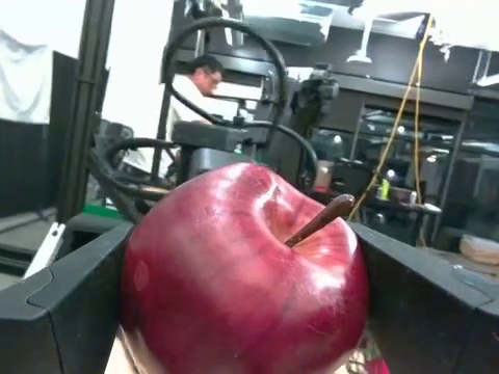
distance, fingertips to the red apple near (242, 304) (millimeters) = 43
